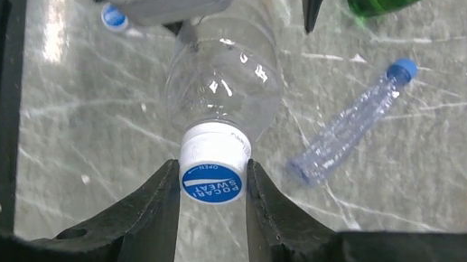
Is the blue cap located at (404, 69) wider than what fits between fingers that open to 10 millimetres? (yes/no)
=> Yes.
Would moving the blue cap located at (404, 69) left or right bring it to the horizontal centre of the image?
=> Left.
